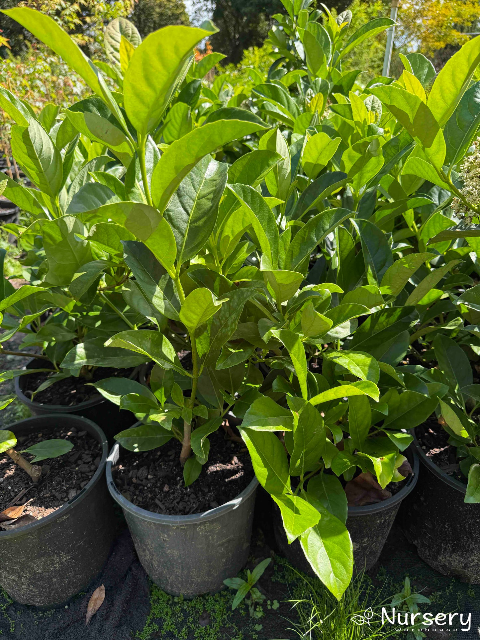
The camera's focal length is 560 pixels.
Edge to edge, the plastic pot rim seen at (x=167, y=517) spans 225 millimetres.
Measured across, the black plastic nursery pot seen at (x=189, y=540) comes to 262 millimetres.
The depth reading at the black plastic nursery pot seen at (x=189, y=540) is 989 millimetres.
